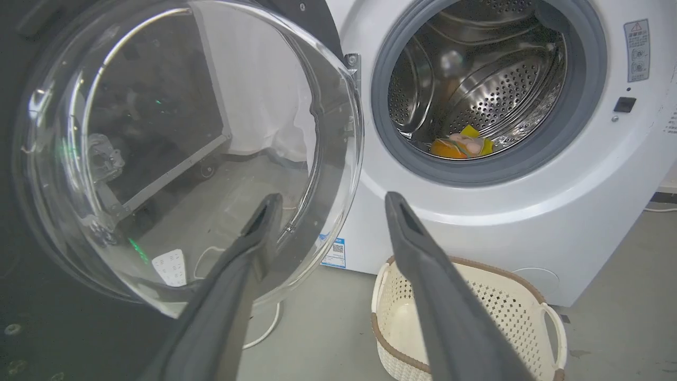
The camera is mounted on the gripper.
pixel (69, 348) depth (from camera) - 18.2 cm
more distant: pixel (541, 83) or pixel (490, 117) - Pixel (490, 117)
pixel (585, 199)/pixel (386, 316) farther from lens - Pixel (386, 316)
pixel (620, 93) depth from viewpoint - 34.8 cm
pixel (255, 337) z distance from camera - 58.0 cm
